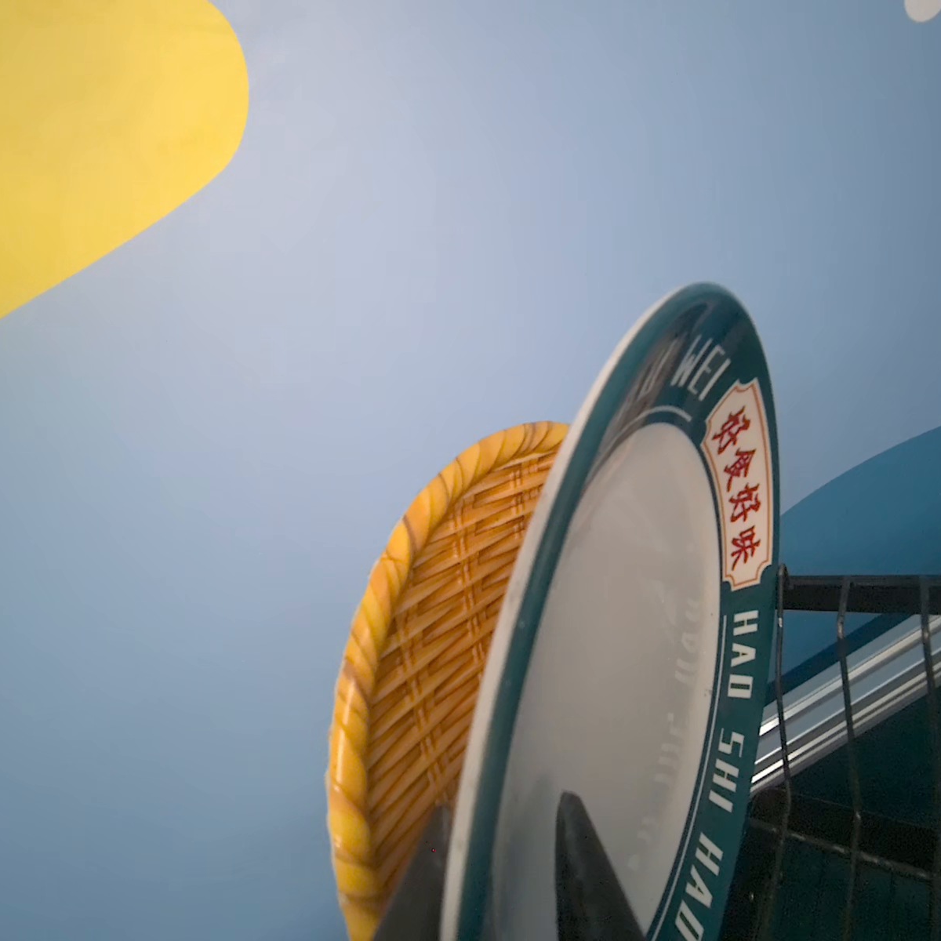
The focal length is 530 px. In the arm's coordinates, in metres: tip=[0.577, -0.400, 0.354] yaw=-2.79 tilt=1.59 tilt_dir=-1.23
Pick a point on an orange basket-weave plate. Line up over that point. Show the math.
Orange basket-weave plate: at (435, 636)
Where the gripper would land: (500, 834)
Gap right in the image ≈ -0.012 m
Gap up in the image ≈ 0.046 m
Image right, in the arm's axes = (cos(yaw), sin(yaw)) = (cos(-2.79), sin(-2.79)) = (-0.939, -0.344)
Image up, in the arm's axes = (-sin(yaw), cos(yaw)) = (0.344, -0.939)
Move = gap right · image right + gap up · image up = -0.012 · (-0.939, -0.344) + 0.046 · (0.344, -0.939) = (0.027, -0.039) m
New position = tip + move = (0.577, -0.400) + (0.027, -0.039) = (0.604, -0.439) m
Length of the move = √(0.027² + (-0.039)²) = 0.047 m
Already lined up (within 0.02 m)? 0.047 ≥ 0.02, so no
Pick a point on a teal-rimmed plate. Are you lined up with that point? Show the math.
Teal-rimmed plate: at (622, 610)
Where the gripper would land: (500, 834)
Gap right in the image ≈ 0.034 m
Gap up in the image ≈ 0.047 m
Image right, in the arm's axes = (cos(yaw), sin(yaw)) = (cos(-2.79), sin(-2.79)) = (-0.939, -0.344)
Image up, in the arm's axes = (-sin(yaw), cos(yaw)) = (0.344, -0.939)
Move = gap right · image right + gap up · image up = 0.034 · (-0.939, -0.344) + 0.047 · (0.344, -0.939) = (-0.016, -0.056) m
New position = tip + move = (0.577, -0.400) + (-0.016, -0.056) = (0.561, -0.456) m
Length of the move = √((-0.016)² + (-0.056)²) = 0.058 m
Lined up (within 0.02 m)? 0.058 ≥ 0.02, so no
